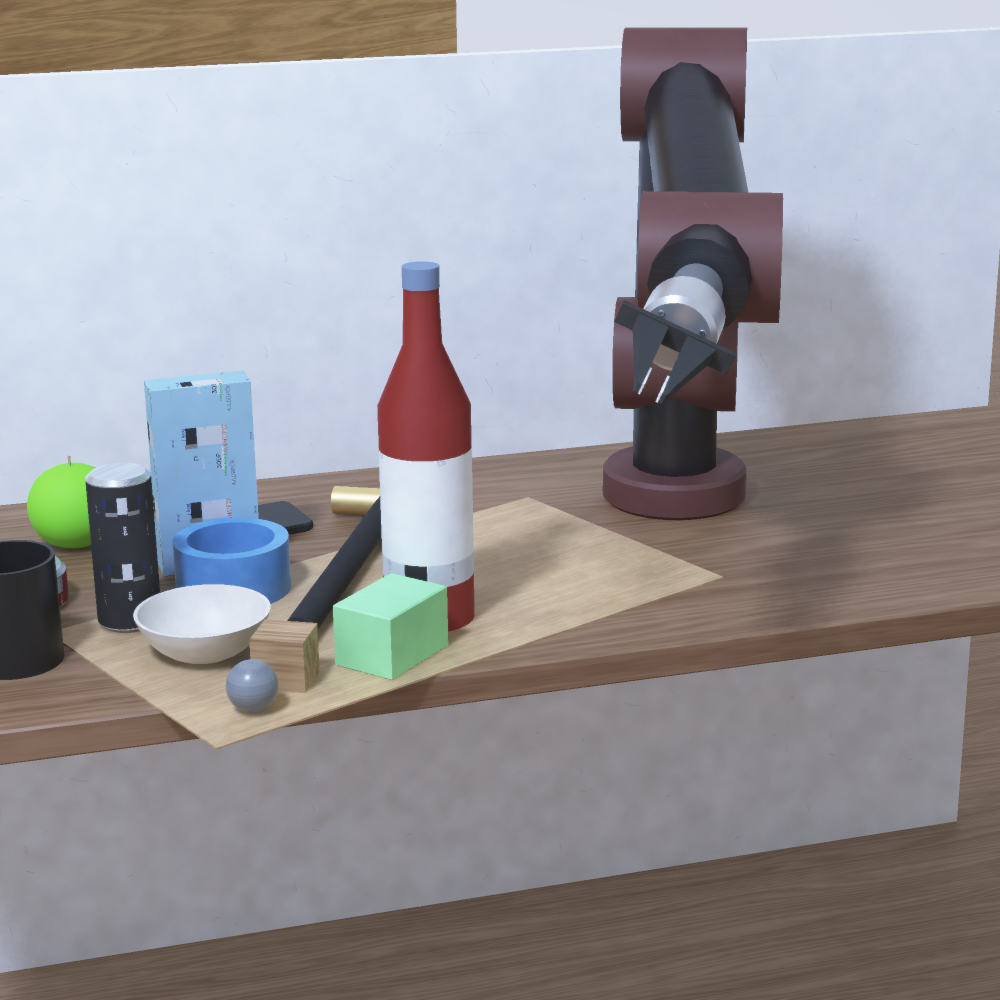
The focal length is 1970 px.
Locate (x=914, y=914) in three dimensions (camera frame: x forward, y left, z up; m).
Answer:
(2.364, -0.497, -0.497)

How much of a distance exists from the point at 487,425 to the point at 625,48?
0.521m

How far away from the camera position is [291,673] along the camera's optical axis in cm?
152.0

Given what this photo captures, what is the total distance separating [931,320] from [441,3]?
4.687 m

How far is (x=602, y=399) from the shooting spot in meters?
2.242

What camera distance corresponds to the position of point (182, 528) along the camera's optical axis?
1.748 metres

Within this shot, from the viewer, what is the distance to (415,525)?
1.596 metres

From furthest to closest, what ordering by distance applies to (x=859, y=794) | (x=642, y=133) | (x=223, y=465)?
(x=859, y=794) > (x=642, y=133) > (x=223, y=465)

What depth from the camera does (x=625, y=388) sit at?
1.857 metres

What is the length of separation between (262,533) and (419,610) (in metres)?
0.239

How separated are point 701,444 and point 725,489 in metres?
0.049

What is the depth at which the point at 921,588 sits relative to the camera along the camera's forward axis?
5.612 ft

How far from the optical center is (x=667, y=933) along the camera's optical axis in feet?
7.651

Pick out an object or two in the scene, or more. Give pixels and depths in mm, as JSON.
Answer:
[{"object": "ball", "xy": [251, 685], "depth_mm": 1471}, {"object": "block", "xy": [390, 626], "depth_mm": 1526}]

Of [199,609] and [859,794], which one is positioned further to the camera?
[859,794]

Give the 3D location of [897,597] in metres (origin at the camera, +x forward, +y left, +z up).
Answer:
(1.692, -0.341, -0.084)

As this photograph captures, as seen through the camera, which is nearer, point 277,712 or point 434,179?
point 277,712

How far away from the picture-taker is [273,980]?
7.382 feet
